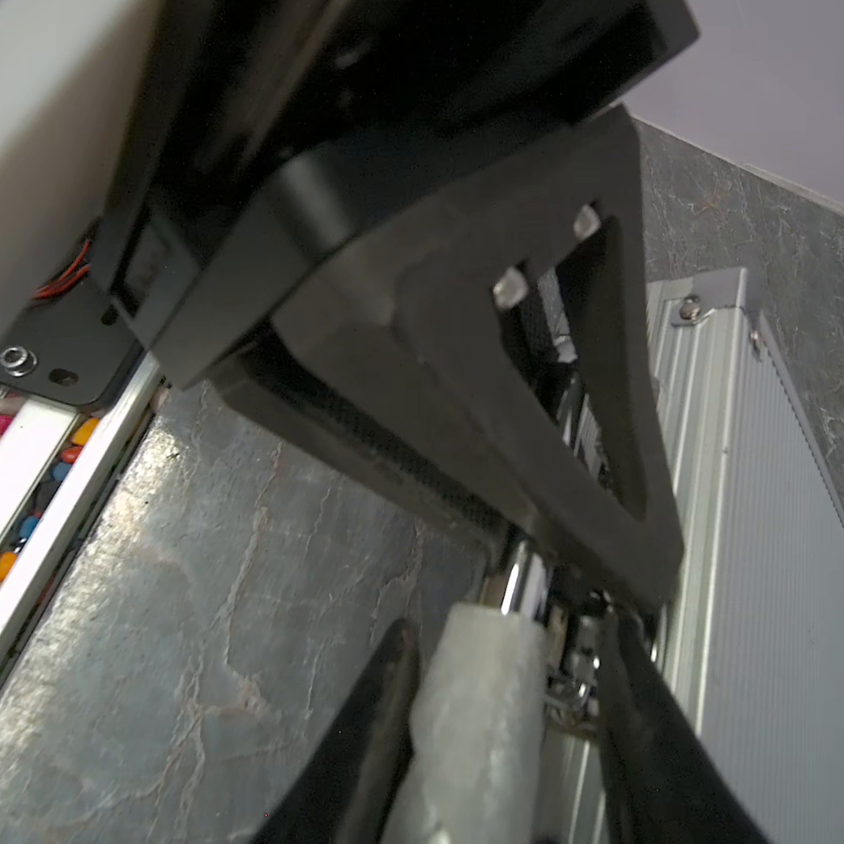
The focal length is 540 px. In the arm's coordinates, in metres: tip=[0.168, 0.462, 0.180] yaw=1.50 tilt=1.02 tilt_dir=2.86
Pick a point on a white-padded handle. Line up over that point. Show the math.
White-padded handle: pixel (474, 713)
Spot straight below the gripper: (501, 655)
Error right in the picture ≈ -0.010 m
Error up in the picture ≈ -0.008 m
Picture right, in the arm's axes = (cos(yaw), sin(yaw)) = (cos(1.50), sin(1.50)) = (0.071, 0.997)
Picture up, in the arm's axes = (-sin(yaw), cos(yaw)) = (-0.997, 0.071)
Move = error right * picture right + error up * picture up = -0.010 * (0.071, 0.997) + (-0.008) * (-0.997, 0.071) = (0.007, -0.011) m
New position = tip + move = (0.168, 0.462) + (0.007, -0.011) = (0.175, 0.451) m
Length of the move = sqrt(0.007^2 + (-0.011)^2) = 0.013 m
Lined up to begin with (within 0.02 m)? 0.013 < 0.02, so yes
